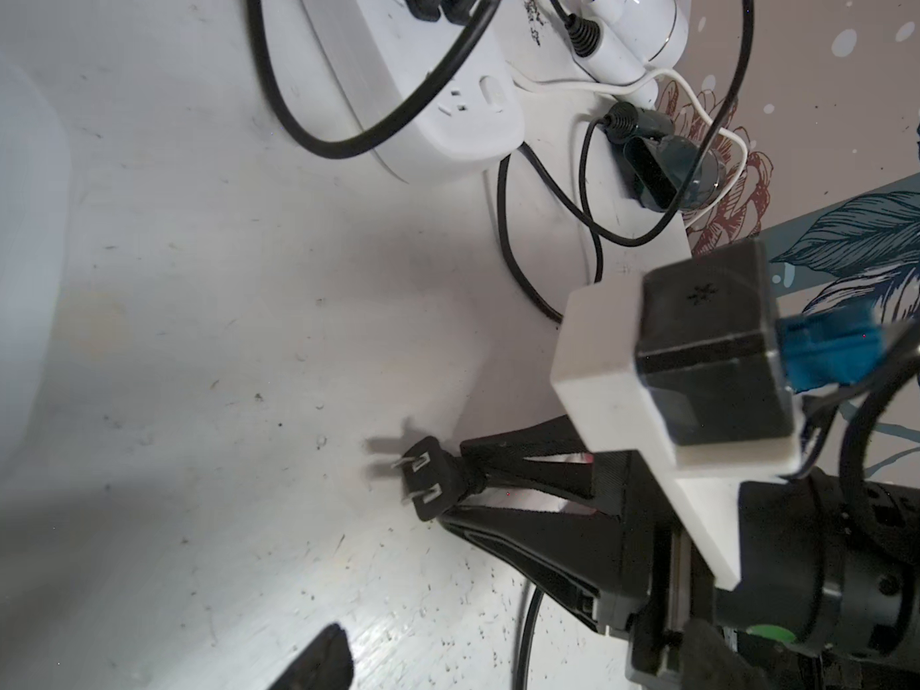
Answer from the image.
### Before grasping the white power strip, what lateral and vertical alignment move is needed? A rough figure will do.
Left: 50 mm / up: 120 mm

### Given the gripper's current pointing direction, how far ahead of the fingertips is the white power strip? A rough figure will do.
About 150 mm

